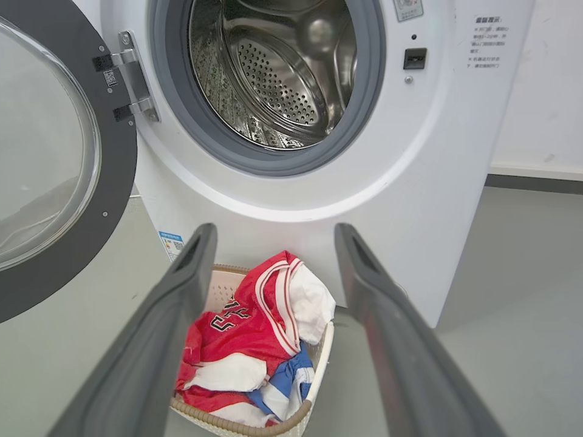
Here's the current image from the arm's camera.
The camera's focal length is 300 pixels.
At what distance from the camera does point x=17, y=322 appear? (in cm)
68.8 cm

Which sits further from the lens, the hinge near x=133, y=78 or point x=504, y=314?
point x=504, y=314

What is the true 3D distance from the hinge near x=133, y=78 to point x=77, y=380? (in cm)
58.6 cm

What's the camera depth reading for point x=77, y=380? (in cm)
56.4 cm

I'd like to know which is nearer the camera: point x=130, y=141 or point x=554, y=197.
point x=130, y=141

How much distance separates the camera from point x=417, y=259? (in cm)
48.5 cm

